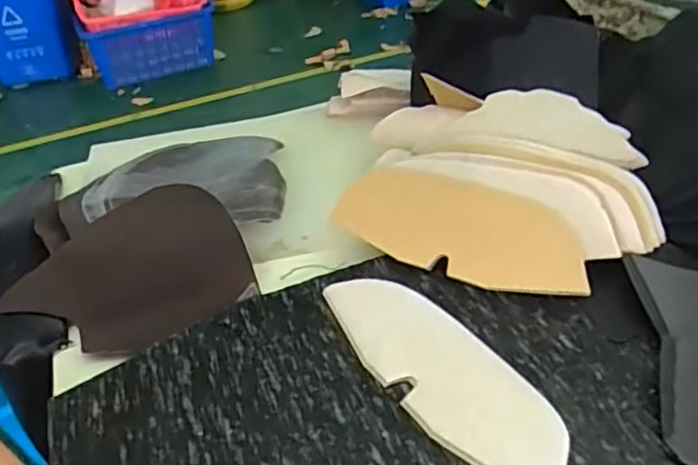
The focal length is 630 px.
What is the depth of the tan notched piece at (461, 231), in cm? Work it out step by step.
Opposite edges: (333, 210), (590, 288)
Physical span: about 18.0 cm
Span in the image = sqrt((590 - 333)^2 + (288 - 210)^2) = 269 px
Distance from the camera = focal length * physical span / span in the image = 630 * 18.0 / 269 = 42.2 cm
